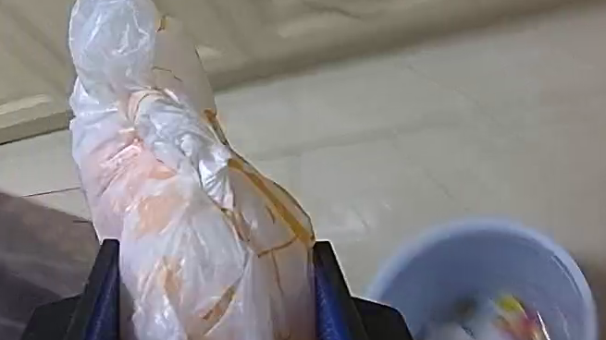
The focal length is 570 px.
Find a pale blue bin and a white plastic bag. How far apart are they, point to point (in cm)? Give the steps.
Pale blue bin: pixel (478, 257), depth ~ 59.0 cm
White plastic bag: pixel (216, 245), depth ~ 10.1 cm
Offset across the image ~ 32.8 cm
Depth offset = 59.0 - 10.1 = 48.9 cm
Straight-line distance = sqrt(offset across the image**2 + depth offset**2) = sqrt(32.8**2 + 48.9**2) = 58.9 cm
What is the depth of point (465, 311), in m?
0.678
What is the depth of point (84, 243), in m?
0.627
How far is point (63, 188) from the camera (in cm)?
124.5
